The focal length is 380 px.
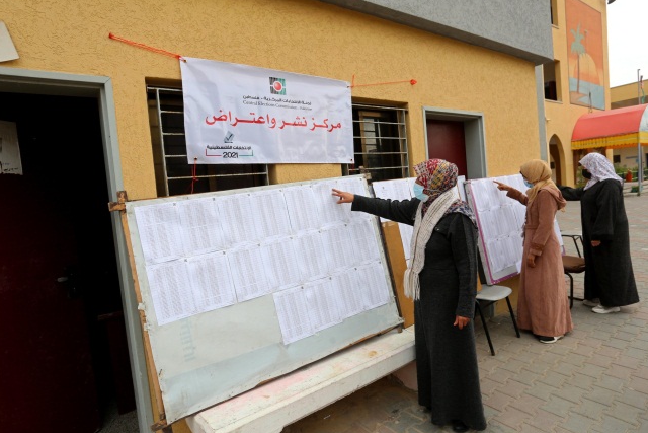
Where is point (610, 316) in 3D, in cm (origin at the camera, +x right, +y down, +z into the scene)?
(343, 120, 450)

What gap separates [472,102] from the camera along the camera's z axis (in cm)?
492

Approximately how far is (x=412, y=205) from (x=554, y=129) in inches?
737

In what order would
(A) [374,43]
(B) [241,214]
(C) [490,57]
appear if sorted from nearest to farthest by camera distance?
(B) [241,214]
(A) [374,43]
(C) [490,57]

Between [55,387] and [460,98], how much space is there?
5081mm

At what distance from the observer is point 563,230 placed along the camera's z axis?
35.2 ft

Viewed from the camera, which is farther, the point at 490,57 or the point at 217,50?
the point at 490,57

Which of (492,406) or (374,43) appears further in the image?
(374,43)

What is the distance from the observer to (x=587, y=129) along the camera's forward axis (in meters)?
18.8

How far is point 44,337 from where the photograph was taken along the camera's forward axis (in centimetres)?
291

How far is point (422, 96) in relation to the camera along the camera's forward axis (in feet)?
14.1

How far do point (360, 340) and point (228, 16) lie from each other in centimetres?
265

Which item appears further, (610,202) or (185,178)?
(610,202)

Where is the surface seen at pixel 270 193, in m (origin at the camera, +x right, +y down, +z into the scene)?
(-0.37, -0.16, 2.64)

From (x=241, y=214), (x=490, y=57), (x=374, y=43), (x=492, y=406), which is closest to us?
(x=241, y=214)

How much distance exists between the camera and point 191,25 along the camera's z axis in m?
2.69

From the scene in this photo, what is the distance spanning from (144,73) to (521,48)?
5.09 metres

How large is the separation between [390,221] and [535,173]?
1850 millimetres

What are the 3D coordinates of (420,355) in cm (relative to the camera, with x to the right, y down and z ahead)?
(72, 104, 281)

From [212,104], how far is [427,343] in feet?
7.69

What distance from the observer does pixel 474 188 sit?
4307 mm

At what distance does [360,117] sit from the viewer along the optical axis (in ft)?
12.9

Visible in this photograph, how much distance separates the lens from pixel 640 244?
8.04 meters
